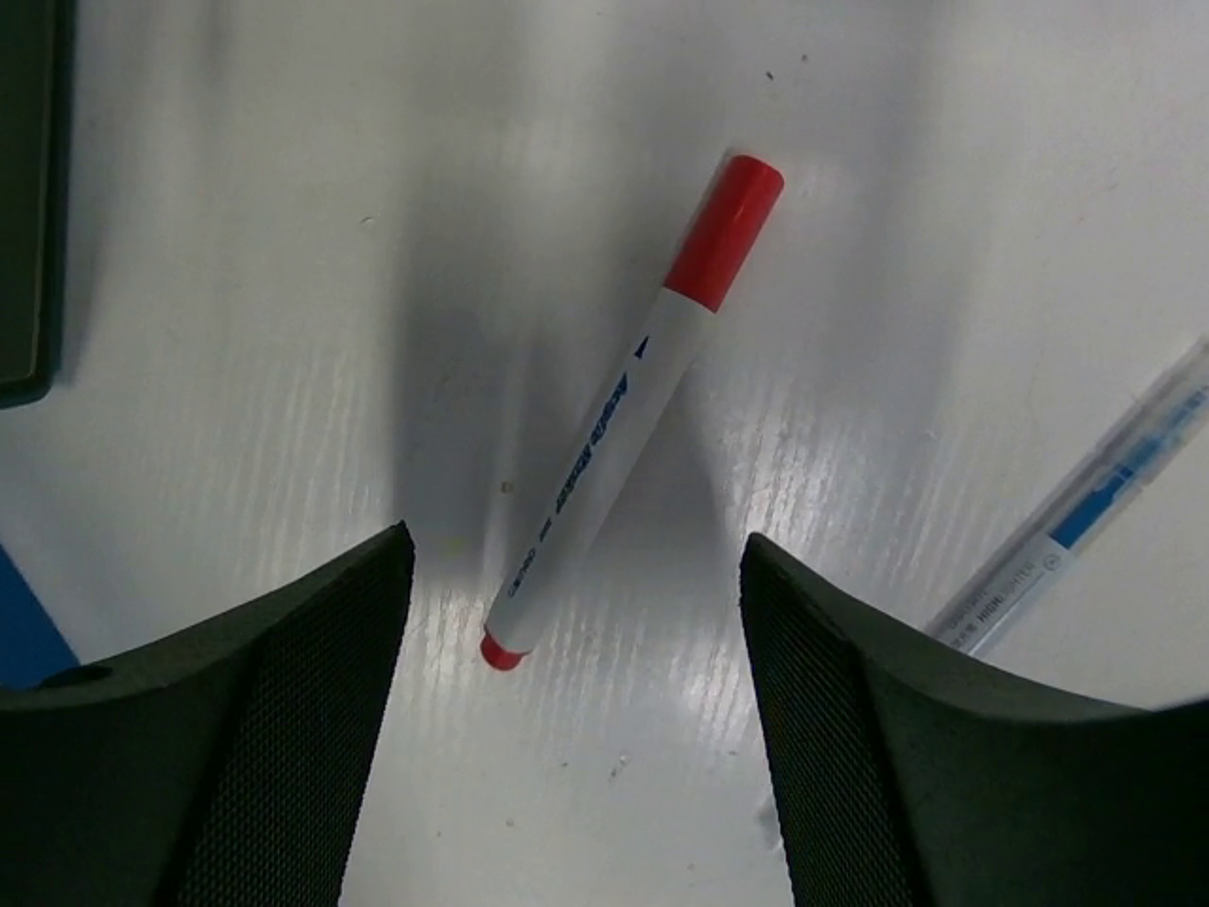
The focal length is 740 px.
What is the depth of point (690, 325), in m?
0.158
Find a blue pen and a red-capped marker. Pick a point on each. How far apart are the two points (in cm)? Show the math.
Blue pen: at (1174, 407), depth ≈ 16.5 cm
Red-capped marker: at (631, 401), depth ≈ 16.2 cm
Offset in the image plane ≈ 12.3 cm
Depth offset = 16.5 - 16.2 = 0.3 cm
Total distance = √(offset in the image plane² + depth offset²) = √(12.3² + 0.3²) = 12.3 cm
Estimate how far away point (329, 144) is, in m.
0.152
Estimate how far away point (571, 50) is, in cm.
14.9
